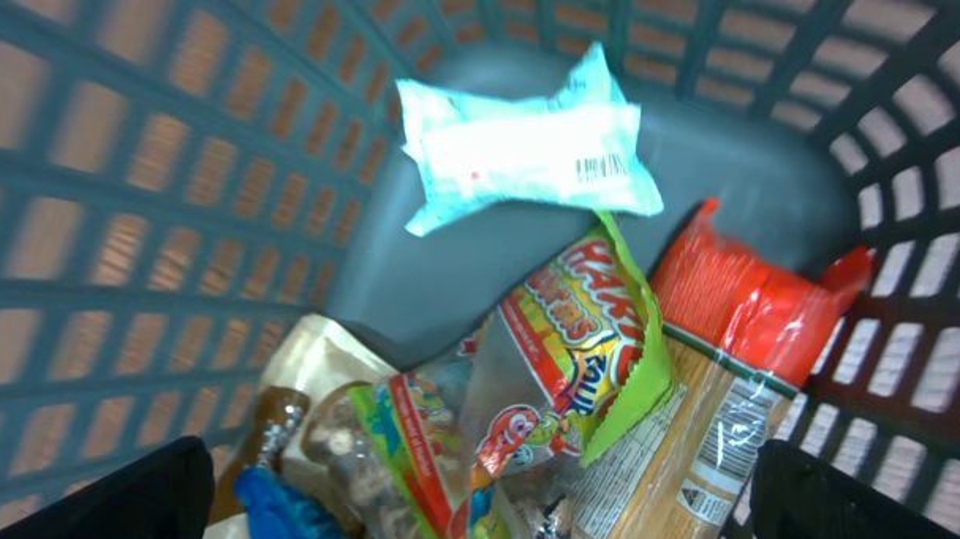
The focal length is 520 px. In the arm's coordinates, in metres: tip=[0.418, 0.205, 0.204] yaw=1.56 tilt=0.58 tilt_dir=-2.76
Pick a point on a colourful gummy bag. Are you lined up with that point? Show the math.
Colourful gummy bag: pixel (576, 348)
Spot straight below the gripper: (539, 395)
Offset right in the picture: about 0.014 m
Offset up in the picture: about 0.017 m
Picture right, in the arm's axes = (cos(yaw), sin(yaw)) = (cos(1.56), sin(1.56)) = (0.011, 1.000)
Picture up, in the arm's axes = (-sin(yaw), cos(yaw)) = (-1.000, 0.011)
Move = offset right * picture right + offset up * picture up = 0.014 * (0.011, 1.000) + 0.017 * (-1.000, 0.011) = (-0.017, 0.014) m
Goal = tip + move = (0.418, 0.205) + (-0.017, 0.014) = (0.401, 0.219) m
Length of the move = sqrt((-0.017)^2 + 0.014^2) = 0.022 m
Lined up (within 0.02 m)? 0.022 >= 0.02, so no
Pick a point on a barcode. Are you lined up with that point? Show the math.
Barcode: pixel (603, 166)
Spot straight below the gripper: (539, 395)
Offset right in the picture: about 0.025 m
Offset up in the picture: about 0.097 m
Picture right, in the arm's axes = (cos(yaw), sin(yaw)) = (cos(1.56), sin(1.56)) = (0.011, 1.000)
Picture up, in the arm's axes = (-sin(yaw), cos(yaw)) = (-1.000, 0.011)
Move = offset right * picture right + offset up * picture up = 0.025 * (0.011, 1.000) + 0.097 * (-1.000, 0.011) = (-0.097, 0.026) m
Goal = tip + move = (0.418, 0.205) + (-0.097, 0.026) = (0.321, 0.231) m
Length of the move = sqrt((-0.097)^2 + 0.026^2) = 0.100 m
Lined up (within 0.02 m)? 0.100 >= 0.02, so no
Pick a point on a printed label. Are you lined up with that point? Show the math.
Printed label: pixel (710, 459)
Spot straight below the gripper: (539, 395)
Offset right in the picture: about 0.066 m
Offset up in the picture: about -0.027 m
Picture right, in the arm's axes = (cos(yaw), sin(yaw)) = (cos(1.56), sin(1.56)) = (0.011, 1.000)
Picture up, in the arm's axes = (-sin(yaw), cos(yaw)) = (-1.000, 0.011)
Move = offset right * picture right + offset up * picture up = 0.066 * (0.011, 1.000) + (-0.027) * (-1.000, 0.011) = (0.028, 0.066) m
Goal = tip + move = (0.418, 0.205) + (0.028, 0.066) = (0.446, 0.271) m
Length of the move = sqrt(0.028^2 + 0.066^2) = 0.072 m
Lined up (within 0.02 m)? 0.072 >= 0.02, so no
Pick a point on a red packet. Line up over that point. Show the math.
Red packet: pixel (758, 301)
Spot straight below the gripper: (539, 395)
Offset right in the picture: about 0.085 m
Offset up in the picture: about 0.037 m
Picture right, in the arm's axes = (cos(yaw), sin(yaw)) = (cos(1.56), sin(1.56)) = (0.011, 1.000)
Picture up, in the arm's axes = (-sin(yaw), cos(yaw)) = (-1.000, 0.011)
Move = offset right * picture right + offset up * picture up = 0.085 * (0.011, 1.000) + 0.037 * (-1.000, 0.011) = (-0.036, 0.085) m
Goal = tip + move = (0.418, 0.205) + (-0.036, 0.085) = (0.382, 0.290) m
Length of the move = sqrt((-0.036)^2 + 0.085^2) = 0.092 m
Lined up to begin with (within 0.02 m)? 0.092 >= 0.02, so no
